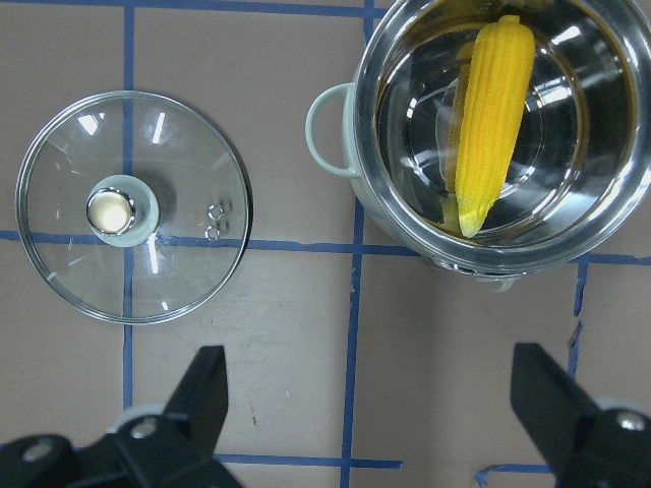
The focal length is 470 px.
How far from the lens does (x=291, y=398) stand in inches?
19.49

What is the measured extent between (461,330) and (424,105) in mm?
234

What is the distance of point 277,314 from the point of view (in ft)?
1.613

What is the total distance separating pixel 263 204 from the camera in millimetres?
485

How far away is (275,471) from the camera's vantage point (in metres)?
0.497

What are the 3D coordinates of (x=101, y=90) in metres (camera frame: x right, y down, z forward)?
(-0.225, -0.154, 0.467)

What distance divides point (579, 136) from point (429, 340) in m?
0.241

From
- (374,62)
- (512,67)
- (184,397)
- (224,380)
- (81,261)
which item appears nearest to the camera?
(184,397)

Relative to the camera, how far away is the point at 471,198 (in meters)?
0.393

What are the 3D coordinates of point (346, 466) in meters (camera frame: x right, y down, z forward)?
(0.019, 0.233, 0.498)

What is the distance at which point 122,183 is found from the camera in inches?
17.40

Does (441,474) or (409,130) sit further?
(441,474)

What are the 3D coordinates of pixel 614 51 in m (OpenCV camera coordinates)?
(0.220, -0.149, 0.360)

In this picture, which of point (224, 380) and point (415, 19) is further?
point (415, 19)

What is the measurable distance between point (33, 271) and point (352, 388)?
1.154 feet

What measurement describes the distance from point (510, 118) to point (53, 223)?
441 millimetres

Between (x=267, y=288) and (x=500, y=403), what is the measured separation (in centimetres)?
27.6

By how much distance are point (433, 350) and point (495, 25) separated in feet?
1.022

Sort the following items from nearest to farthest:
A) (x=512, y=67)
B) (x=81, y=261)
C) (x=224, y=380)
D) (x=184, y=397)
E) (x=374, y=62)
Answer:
(x=184, y=397) → (x=224, y=380) → (x=374, y=62) → (x=512, y=67) → (x=81, y=261)

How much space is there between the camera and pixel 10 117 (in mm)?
467

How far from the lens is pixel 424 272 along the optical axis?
49.4cm

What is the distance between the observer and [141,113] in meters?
0.471

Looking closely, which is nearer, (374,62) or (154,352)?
(374,62)
